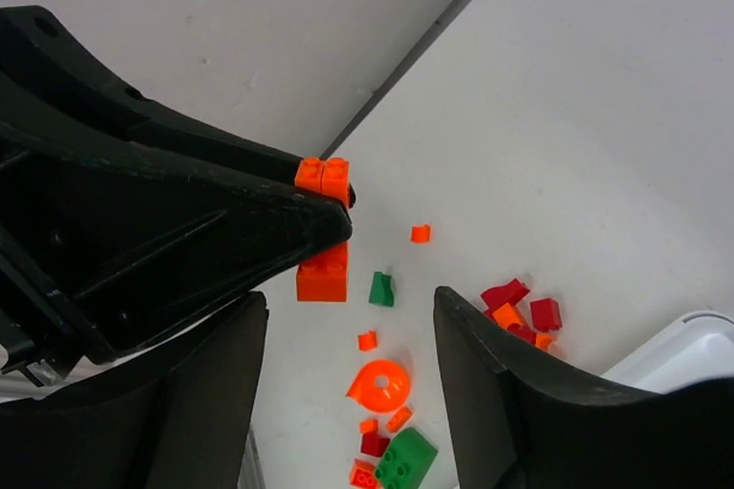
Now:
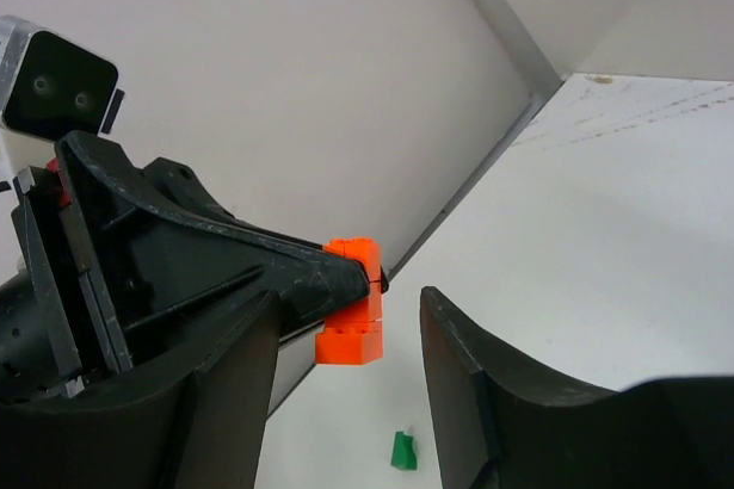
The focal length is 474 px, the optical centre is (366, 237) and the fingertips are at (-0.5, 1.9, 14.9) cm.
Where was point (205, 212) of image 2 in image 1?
[112, 112]
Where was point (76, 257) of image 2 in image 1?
out of view
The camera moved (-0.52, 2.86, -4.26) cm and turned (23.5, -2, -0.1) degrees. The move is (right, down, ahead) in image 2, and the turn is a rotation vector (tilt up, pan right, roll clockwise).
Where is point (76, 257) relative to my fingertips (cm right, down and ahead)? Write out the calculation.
Same point in image 1: out of view, so can't triangulate
Depth ≈ 16.4 cm
Right of the camera = (x − centre x) × depth ÷ focal length = (76 − 366) × 16.4 ÷ 474 = -10.0 cm
Down from the camera = (y − centre y) × depth ÷ focal length = (257 − 237) × 16.4 ÷ 474 = 0.7 cm
Offset = (right, down, depth) − fingertips = (-10.0, 0.7, 16.4) − (-0.5, 1.9, 14.9) = (-9.5, -1.2, 1.5) cm
Between the fingers? no
